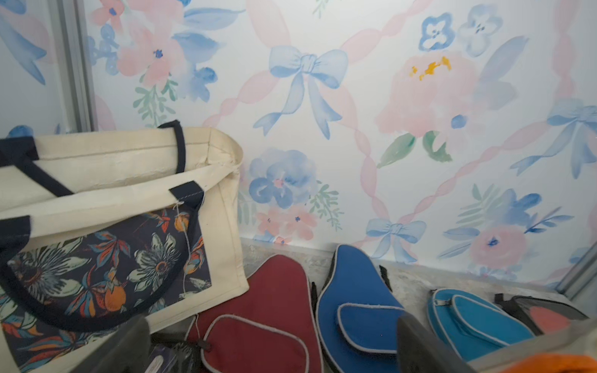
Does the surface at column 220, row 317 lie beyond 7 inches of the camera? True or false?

True

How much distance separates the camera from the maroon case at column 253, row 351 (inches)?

Looks like 13.5 inches.

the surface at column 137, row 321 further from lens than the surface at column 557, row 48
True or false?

False

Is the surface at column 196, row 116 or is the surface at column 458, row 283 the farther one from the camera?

The surface at column 458, row 283 lies farther out.

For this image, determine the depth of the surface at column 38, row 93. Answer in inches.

The surface at column 38, row 93 sits about 14.0 inches away.

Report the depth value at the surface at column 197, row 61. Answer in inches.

The camera is 17.3 inches from the surface at column 197, row 61.

